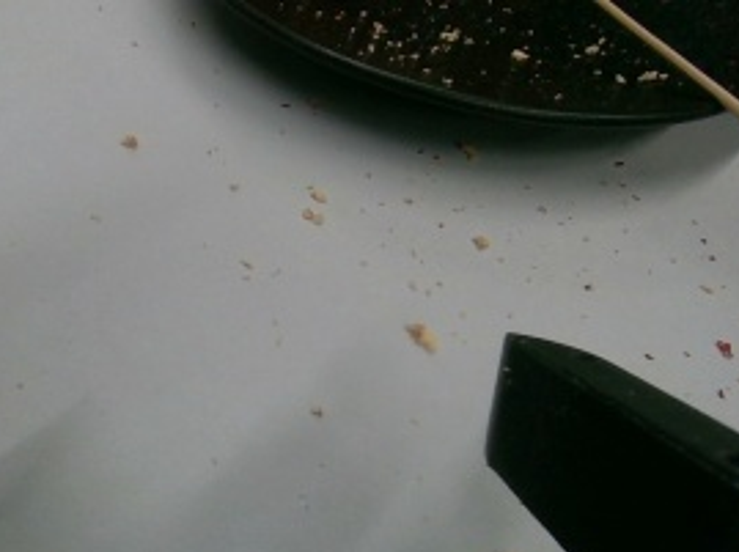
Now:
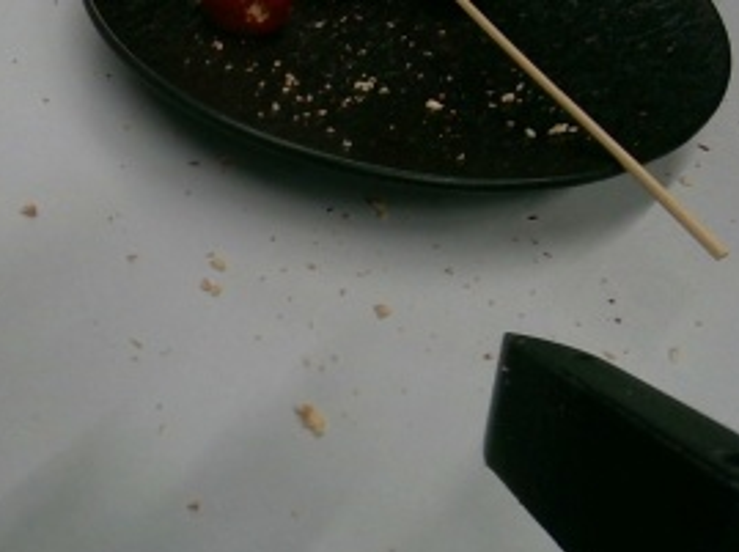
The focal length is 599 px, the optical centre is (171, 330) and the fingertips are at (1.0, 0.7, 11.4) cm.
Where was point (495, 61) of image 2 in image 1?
[576, 17]
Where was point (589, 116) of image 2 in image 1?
[684, 58]
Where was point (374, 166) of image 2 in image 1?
[478, 97]
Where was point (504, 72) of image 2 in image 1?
[584, 28]
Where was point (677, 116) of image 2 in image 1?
out of view
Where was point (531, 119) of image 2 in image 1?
[618, 69]
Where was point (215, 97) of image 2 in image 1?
[312, 34]
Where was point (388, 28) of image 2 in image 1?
out of view
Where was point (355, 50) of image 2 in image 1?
[437, 5]
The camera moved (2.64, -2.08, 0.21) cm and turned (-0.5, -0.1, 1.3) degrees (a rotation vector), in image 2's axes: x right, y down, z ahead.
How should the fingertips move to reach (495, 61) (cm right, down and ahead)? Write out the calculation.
Same point in image 1: (576, 17)
Lens distortion: small
With the camera's turn undone = (576, 17) rotated by (0.5, 0.1, -1.3) degrees = (572, 1)
Disparity in x = 572 - 495 = 77 px
Pixels from centre = 572 - 171 = 401 px
Depth = (focal length * move right - pixels from centre * move ahead) / disparity = (599 * 2.64 - 401 * 0.21) / 77 = (1581.36 - 84.21) / 77 = 1497.15 / 77 = 19.4 cm
Right of the camera ~ 10.6 cm
Down from the camera ~ -8.9 cm
From the fingertips = (right, down, depth) - fingertips = (10.6, -8.9, 19.4) - (1.0, 0.7, 11.4) = (9.6, -9.6, 8.0) cm
If I closed now, would that point be between the fingertips? no
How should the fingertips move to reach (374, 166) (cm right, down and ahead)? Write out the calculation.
Same point in image 1: (478, 97)
Lens distortion: small
With the camera's turn undone = (478, 97) rotated by (0.5, 0.1, -1.3) degrees = (475, 84)
Disparity in x = 475 - 374 = 101 px
Pixels from centre = 475 - 171 = 304 px
Depth = (focal length * move right - pixels from centre * move ahead) / disparity = (599 * 2.64 - 304 * 0.21) / 101 = (1581.36 - 63.84) / 101 = 1517.52 / 101 = 15.0 cm
Right of the camera = (x - centre x) * depth / focal length = (374 - 171) * 15.0 / 599 = 5.1 cm
Down from the camera = (y - centre y) * depth / focal length = (166 - 330) * 15.0 / 599 = -4.1 cm
From the fingertips = (right, down, depth) - fingertips = (5.1, -4.1, 15.0) - (1.0, 0.7, 11.4) = (4.1, -4.8, 3.6) cm
If I closed now, would that point be between the fingertips? no
